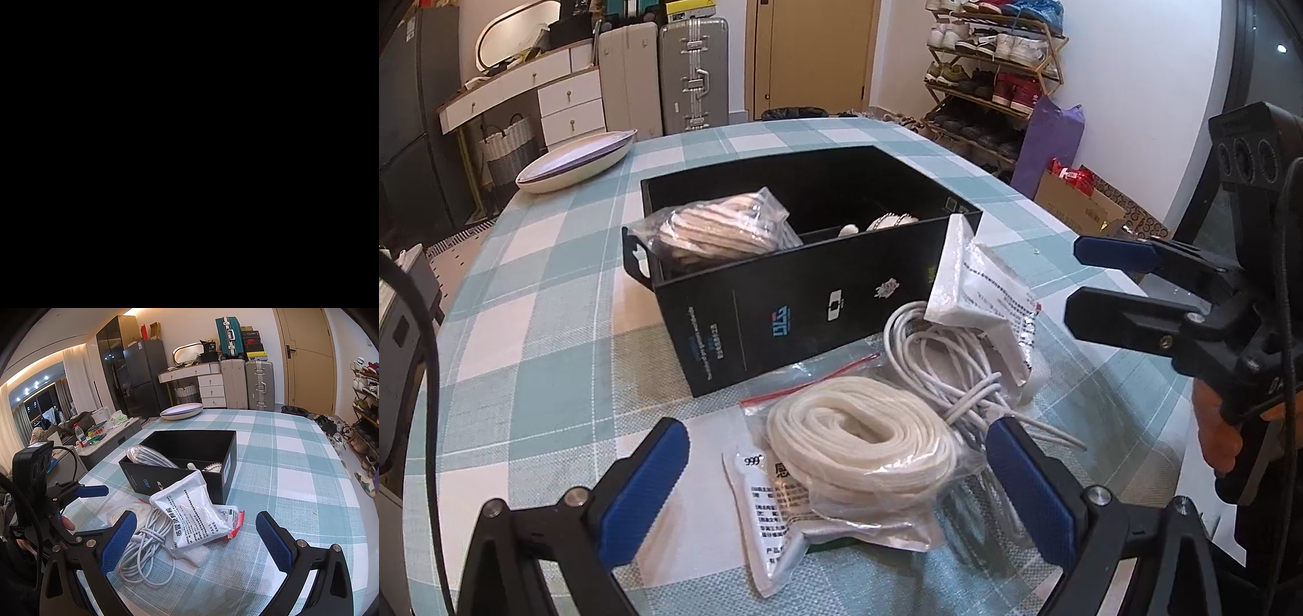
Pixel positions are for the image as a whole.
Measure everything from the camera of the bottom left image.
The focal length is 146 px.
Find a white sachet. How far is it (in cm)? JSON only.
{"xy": [194, 512], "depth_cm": 15.0}
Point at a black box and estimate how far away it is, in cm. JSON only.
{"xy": [213, 484], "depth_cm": 17.2}
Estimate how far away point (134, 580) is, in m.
0.136
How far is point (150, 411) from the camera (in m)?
2.296
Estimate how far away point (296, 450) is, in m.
0.288
